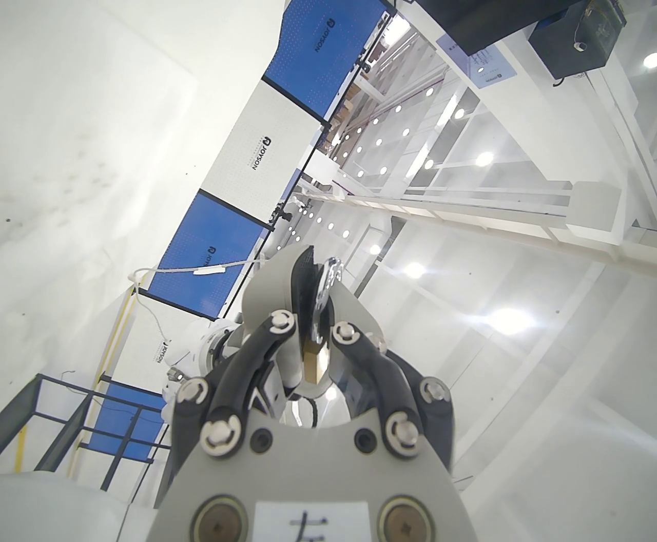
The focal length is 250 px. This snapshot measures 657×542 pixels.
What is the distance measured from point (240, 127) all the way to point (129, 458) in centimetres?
523.2

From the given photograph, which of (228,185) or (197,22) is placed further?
(228,185)

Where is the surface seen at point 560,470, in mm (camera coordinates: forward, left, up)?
(2424, -2731, -2241)

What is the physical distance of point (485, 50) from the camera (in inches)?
88.13

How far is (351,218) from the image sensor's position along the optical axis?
6481 millimetres

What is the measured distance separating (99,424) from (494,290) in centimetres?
631.4

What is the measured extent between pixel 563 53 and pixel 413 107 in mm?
4175

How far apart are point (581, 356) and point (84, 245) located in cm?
421.8

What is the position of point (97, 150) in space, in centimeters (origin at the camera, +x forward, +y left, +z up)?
(16.5, 15.8, 8.7)

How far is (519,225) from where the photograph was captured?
11.704 ft

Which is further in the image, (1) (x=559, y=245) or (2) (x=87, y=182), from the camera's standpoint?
(1) (x=559, y=245)

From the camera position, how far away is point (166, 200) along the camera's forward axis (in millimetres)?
393

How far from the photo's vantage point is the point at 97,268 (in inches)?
10.89

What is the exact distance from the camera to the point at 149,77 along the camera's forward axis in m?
0.173

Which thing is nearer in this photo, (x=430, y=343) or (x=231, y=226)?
(x=231, y=226)

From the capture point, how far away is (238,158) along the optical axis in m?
2.731

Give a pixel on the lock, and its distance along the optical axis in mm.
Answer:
(312, 364), 119 mm

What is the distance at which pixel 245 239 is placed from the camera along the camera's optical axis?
311.0 centimetres
